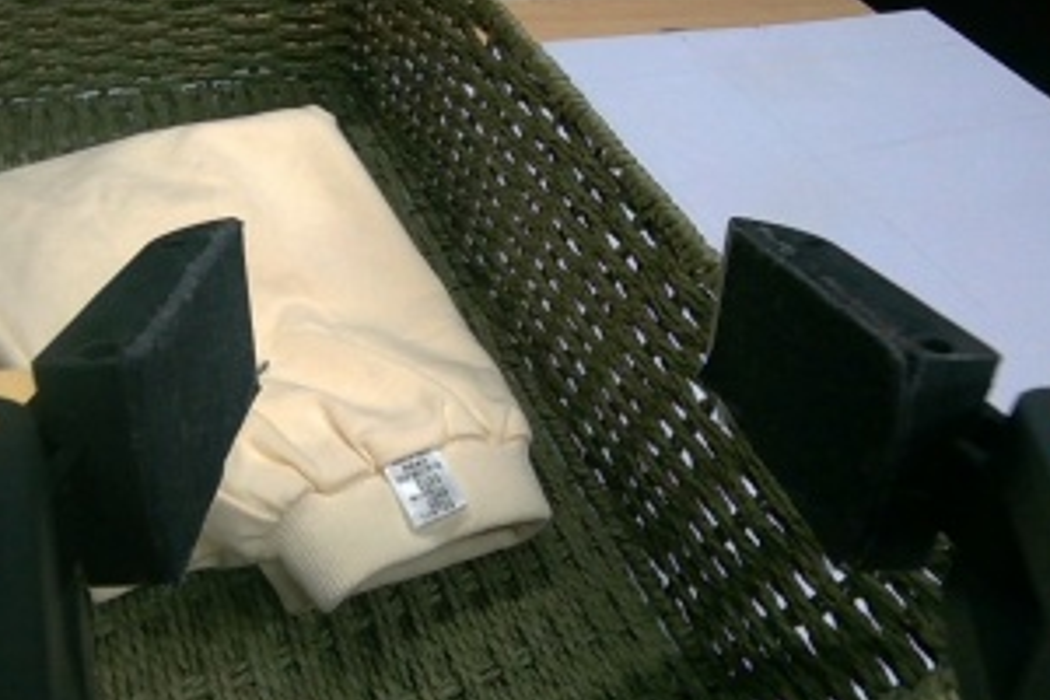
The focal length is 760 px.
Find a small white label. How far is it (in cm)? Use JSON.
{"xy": [428, 488], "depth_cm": 22.6}
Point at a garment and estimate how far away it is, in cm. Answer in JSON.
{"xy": [309, 250], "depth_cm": 28.7}
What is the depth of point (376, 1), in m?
0.369
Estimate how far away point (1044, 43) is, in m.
0.984
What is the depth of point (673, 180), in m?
0.430
